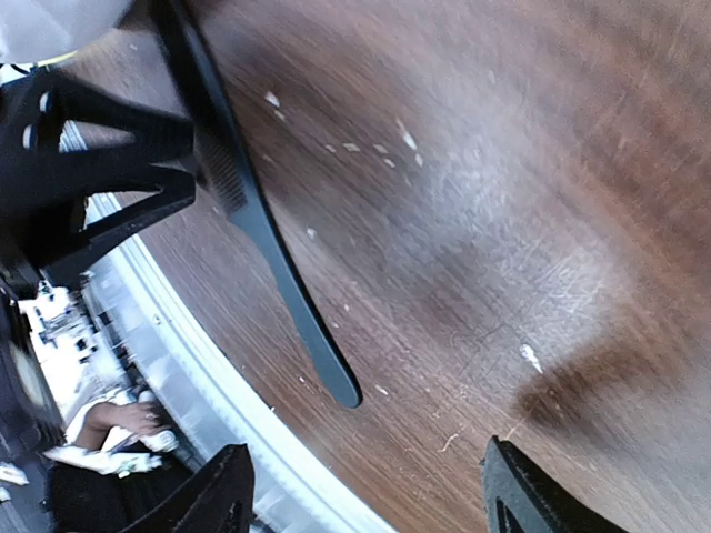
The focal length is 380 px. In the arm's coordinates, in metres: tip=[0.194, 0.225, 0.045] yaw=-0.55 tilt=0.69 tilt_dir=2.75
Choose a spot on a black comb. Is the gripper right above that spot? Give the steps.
Black comb: pixel (233, 182)
Going straight down, the gripper lands at: (436, 387)
Error right in the image ≈ -0.090 m
Error up in the image ≈ 0.054 m
Image right, in the arm's axes = (cos(yaw), sin(yaw)) = (cos(-0.55), sin(-0.55)) = (0.853, -0.523)
Image up, in the arm's axes = (-sin(yaw), cos(yaw)) = (0.523, 0.853)
Move = error right · image right + error up · image up = -0.090 · (0.853, -0.523) + 0.054 · (0.523, 0.853) = (-0.049, 0.093) m
New position = tip + move = (0.194, 0.225) + (-0.049, 0.093) = (0.145, 0.318) m
Distance to move = √((-0.049)² + 0.093²) = 0.105 m
Lined up (within 0.02 m)? 0.105 ≥ 0.02, so no
